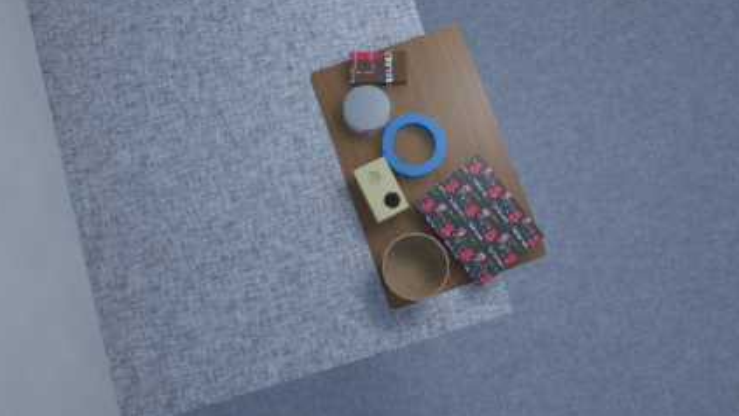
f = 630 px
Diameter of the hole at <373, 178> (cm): 2.4
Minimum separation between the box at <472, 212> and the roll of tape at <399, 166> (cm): 2.6
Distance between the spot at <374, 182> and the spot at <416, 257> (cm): 14.9
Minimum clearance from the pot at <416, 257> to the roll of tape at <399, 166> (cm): 10.4
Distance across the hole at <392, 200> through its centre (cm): 2.8
